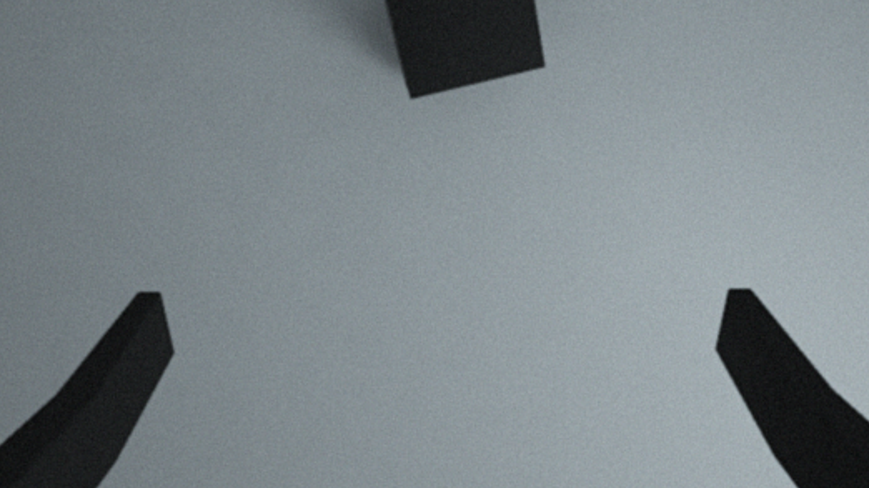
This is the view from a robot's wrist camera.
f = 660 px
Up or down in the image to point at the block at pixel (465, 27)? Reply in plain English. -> To aim directly at the block at pixel (465, 27), the end effector must shift, in its own camera frame, up.
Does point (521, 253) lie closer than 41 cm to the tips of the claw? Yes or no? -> yes
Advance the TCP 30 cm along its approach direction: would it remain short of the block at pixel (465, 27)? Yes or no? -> no
